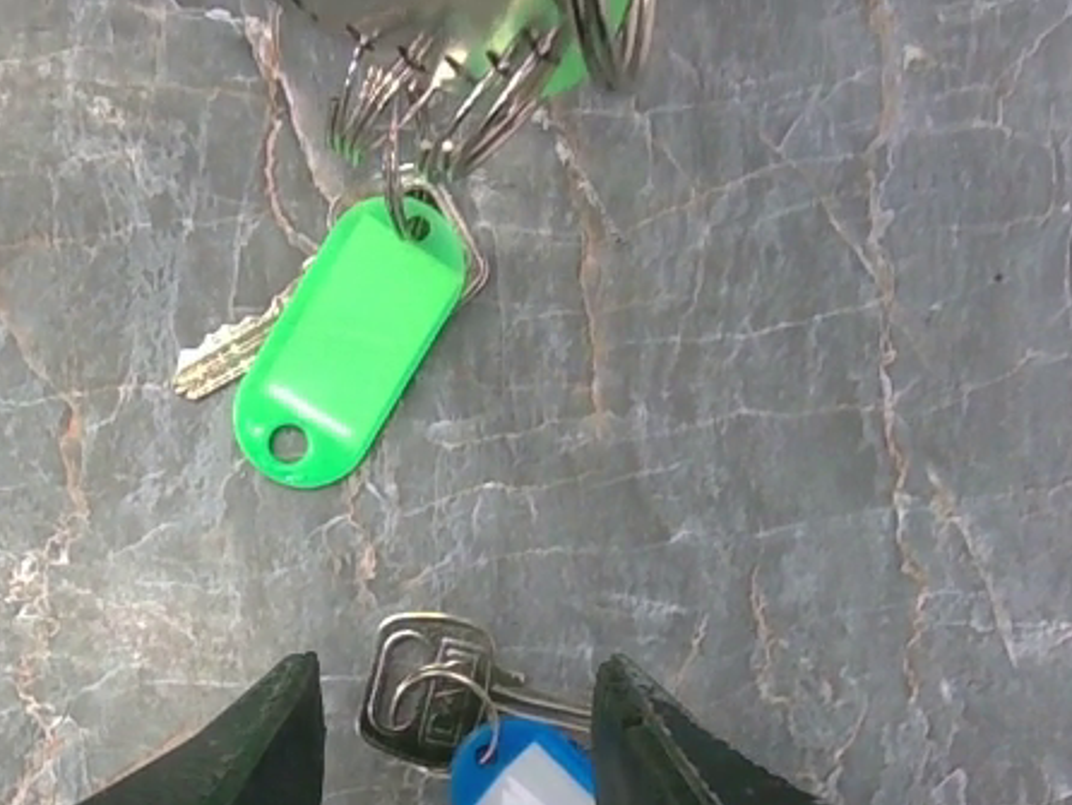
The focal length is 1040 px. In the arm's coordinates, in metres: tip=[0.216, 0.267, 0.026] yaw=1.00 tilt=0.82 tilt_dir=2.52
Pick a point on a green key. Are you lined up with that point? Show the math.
Green key: pixel (376, 299)
Going straight down, the gripper lands at: (449, 649)
Error right in the picture ≈ -0.011 m
Error up in the picture ≈ 0.055 m
Picture right, in the arm's axes = (cos(yaw), sin(yaw)) = (cos(1.00), sin(1.00)) = (0.540, 0.841)
Picture up, in the arm's axes = (-sin(yaw), cos(yaw)) = (-0.841, 0.540)
Move = error right × picture right + error up × picture up = -0.011 × (0.540, 0.841) + 0.055 × (-0.841, 0.540) = (-0.052, 0.020) m
Goal = tip + move = (0.216, 0.267) + (-0.052, 0.020) = (0.164, 0.287) m
Length of the move = √((-0.052)² + 0.020²) = 0.056 m
Lined up (within 0.02 m)? 0.056 ≥ 0.02, so no
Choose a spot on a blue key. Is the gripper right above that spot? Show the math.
Blue key: pixel (525, 791)
Going straight down, the gripper lands at: (449, 649)
Error right in the picture ≈ 0.012 m
Error up in the picture ≈ -0.023 m
Picture right, in the arm's axes = (cos(yaw), sin(yaw)) = (cos(1.00), sin(1.00)) = (0.540, 0.841)
Picture up, in the arm's axes = (-sin(yaw), cos(yaw)) = (-0.841, 0.540)
Move = error right × picture right + error up × picture up = 0.012 × (0.540, 0.841) + (-0.023) × (-0.841, 0.540) = (0.026, -0.002) m
Goal = tip + move = (0.216, 0.267) + (0.026, -0.002) = (0.242, 0.265) m
Length of the move = √(0.026² + (-0.002)²) = 0.026 m
Lined up (within 0.02 m)? 0.026 ≥ 0.02, so no
